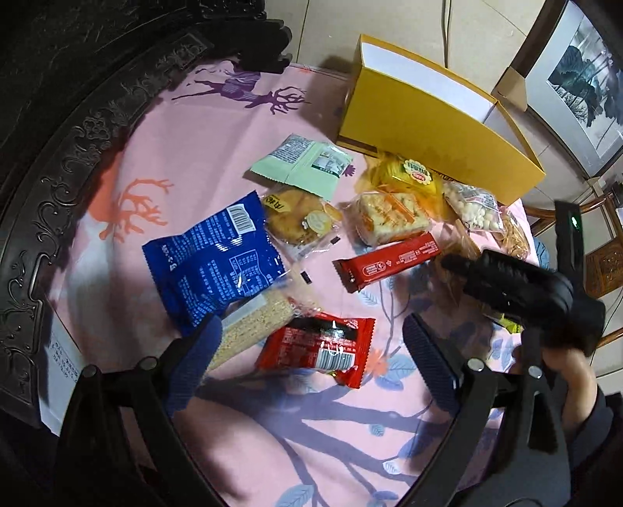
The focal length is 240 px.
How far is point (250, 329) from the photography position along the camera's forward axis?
164mm

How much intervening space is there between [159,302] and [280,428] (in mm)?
147

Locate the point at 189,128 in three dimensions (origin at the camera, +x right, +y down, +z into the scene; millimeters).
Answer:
(-170, -167, 275)

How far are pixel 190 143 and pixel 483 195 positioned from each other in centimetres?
39.5

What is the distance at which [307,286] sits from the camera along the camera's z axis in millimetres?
193

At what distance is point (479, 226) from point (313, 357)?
0.919 ft

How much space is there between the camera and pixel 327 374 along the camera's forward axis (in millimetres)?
184

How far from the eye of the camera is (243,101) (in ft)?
1.04

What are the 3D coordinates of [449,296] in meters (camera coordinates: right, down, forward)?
(0.157, 0.054, 0.236)

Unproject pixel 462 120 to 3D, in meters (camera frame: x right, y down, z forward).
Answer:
(0.180, -0.151, 0.212)

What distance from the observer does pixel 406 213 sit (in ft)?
0.76

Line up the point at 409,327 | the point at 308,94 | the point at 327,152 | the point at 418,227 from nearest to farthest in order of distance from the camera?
the point at 409,327 → the point at 418,227 → the point at 327,152 → the point at 308,94

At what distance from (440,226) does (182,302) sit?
0.989 feet

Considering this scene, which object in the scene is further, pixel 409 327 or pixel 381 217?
pixel 381 217

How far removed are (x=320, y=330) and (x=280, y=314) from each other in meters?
0.03

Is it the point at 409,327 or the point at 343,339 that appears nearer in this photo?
the point at 409,327

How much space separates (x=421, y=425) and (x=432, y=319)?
114 millimetres

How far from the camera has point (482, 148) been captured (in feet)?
0.77

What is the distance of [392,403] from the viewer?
17.9cm

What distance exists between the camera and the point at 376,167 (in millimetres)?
298

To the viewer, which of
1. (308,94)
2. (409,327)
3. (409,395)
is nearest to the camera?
(409,327)

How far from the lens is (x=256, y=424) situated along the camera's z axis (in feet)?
0.50

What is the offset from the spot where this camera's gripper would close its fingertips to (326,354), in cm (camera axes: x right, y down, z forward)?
(1.2, 4.6, 3.9)

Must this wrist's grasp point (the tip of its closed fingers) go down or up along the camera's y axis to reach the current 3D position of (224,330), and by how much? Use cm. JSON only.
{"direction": "down", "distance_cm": 2.6}

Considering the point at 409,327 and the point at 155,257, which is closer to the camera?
the point at 409,327

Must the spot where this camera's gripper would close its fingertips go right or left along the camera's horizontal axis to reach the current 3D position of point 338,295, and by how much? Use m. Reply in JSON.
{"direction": "right", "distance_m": 0.025}

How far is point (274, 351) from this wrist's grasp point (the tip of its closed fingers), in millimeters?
68
